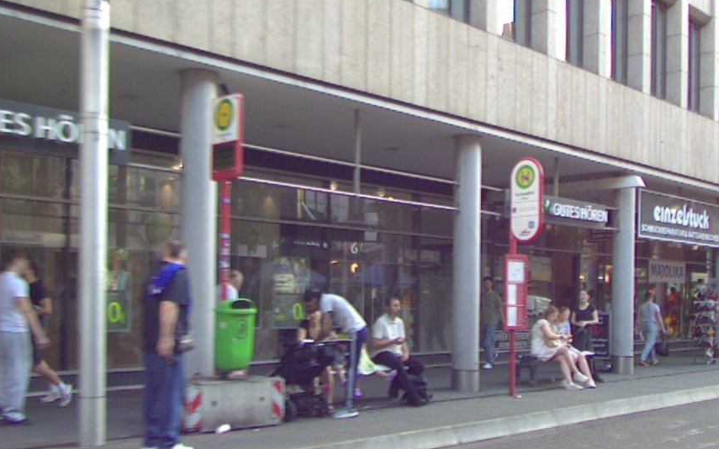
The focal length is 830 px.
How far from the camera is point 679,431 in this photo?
9704 millimetres

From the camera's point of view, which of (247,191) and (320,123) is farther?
(247,191)

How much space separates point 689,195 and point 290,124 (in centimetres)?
1023

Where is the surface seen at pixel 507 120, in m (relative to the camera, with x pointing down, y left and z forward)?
(-1.51, -2.26, 13.22)

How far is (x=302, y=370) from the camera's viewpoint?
9.37m

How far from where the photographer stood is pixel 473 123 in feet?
41.7

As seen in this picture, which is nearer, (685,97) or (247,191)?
(247,191)

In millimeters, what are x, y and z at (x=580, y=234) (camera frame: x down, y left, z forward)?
(305, -6419, 25006)

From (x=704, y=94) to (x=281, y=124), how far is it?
1104 centimetres

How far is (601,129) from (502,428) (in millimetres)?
7556

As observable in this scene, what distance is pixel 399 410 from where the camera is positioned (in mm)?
9852

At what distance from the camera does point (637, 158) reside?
16.4 meters

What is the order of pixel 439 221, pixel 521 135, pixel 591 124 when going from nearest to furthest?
pixel 521 135, pixel 591 124, pixel 439 221

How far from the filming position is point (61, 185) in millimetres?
14768

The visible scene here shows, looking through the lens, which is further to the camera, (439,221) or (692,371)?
(439,221)

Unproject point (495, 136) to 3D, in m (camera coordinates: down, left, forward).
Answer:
(-1.33, -2.16, 13.70)

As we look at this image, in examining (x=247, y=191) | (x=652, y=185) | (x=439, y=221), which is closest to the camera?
(x=247, y=191)

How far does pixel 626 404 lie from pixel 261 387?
17.9ft

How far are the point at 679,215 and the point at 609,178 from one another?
2.68 m

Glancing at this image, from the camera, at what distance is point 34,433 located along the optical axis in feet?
25.6

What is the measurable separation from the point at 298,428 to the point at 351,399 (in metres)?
1.36

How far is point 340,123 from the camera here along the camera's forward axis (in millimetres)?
12659

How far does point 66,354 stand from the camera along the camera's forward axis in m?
14.5
